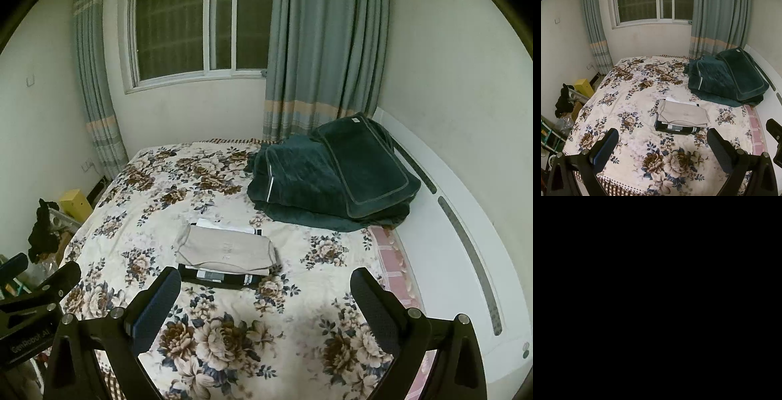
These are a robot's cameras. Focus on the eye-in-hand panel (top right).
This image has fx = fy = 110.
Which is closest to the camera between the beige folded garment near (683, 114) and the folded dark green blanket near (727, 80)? Pretty sure it's the beige folded garment.
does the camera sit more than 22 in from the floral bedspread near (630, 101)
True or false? true
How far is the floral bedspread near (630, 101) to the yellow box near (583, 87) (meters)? The distance is about 1.073 m.
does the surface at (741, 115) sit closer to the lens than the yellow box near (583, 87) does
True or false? true
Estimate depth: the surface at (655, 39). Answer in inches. Close to 58.2 in.
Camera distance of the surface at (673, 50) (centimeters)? 154.2 cm or so.
